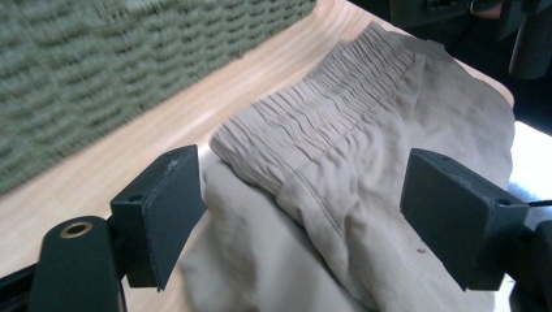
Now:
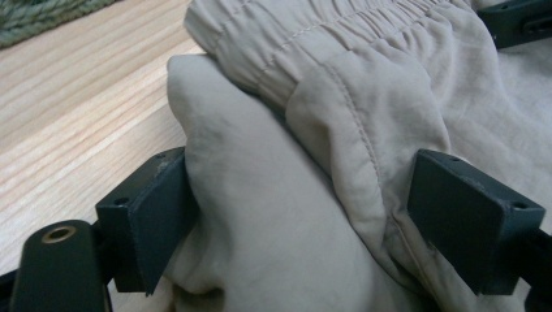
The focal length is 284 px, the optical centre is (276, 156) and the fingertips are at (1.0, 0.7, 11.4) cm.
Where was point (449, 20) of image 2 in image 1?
[377, 122]
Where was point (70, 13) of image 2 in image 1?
[116, 122]
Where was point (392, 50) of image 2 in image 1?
[336, 156]
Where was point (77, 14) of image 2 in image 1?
[120, 123]
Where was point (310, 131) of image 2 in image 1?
[292, 209]
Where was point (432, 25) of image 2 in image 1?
[365, 127]
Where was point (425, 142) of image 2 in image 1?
[360, 212]
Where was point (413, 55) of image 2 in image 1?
[349, 156]
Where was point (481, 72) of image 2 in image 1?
[397, 159]
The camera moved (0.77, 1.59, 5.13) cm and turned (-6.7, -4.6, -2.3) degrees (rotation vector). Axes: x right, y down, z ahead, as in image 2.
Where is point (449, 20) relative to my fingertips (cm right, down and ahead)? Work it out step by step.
In image 1: (377, 122)
Lens distortion: small
Without the rotation = (377, 122) rotated by (6.7, 4.6, 2.3) degrees = (408, 91)
Shift in y = 91 − 20 = 71 px
Pixels from centre = 91 − 156 = -65 px
Depth = (focal length × move down − pixels from centre × move ahead) / shift = (284 × 1.59 − (-65) × 5.13) / 71 = (451.56 − (-333.45)) / 71 = 785.01 / 71 = 11.1 cm
Right of the camera ≈ 6.9 cm
Down from the camera ≈ -5.4 cm
Offset = (right, down, depth) − fingertips = (6.9, -5.4, 11.1) − (1.0, 0.7, 11.4) = (5.9, -6.1, -0.3) cm
Between the fingers? no
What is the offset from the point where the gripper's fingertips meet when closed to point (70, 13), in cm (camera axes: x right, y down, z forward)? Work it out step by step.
In image 1: (116, 122)
Lens distortion: small
Without the rotation = (116, 122) rotated by (6.7, 4.6, 2.3) degrees = (144, 84)
Shift in x = 144 − 70 = 74 px
Pixels from centre = 144 − 276 = -132 px
Depth = (focal length × move right − pixels from centre × move ahead) / shift = (284 × 0.77 − (-132) × 5.13) / 74 = (218.68 − (-677.16)) / 74 = 895.84 / 74 = 12.1 cm
Right of the camera ≈ -8.9 cm
Down from the camera ≈ -6.2 cm
Offset = (right, down, depth) − fingertips = (-8.9, -6.2, 12.1) − (1.0, 0.7, 11.4) = (-9.9, -6.9, 0.7) cm
Between the fingers? no
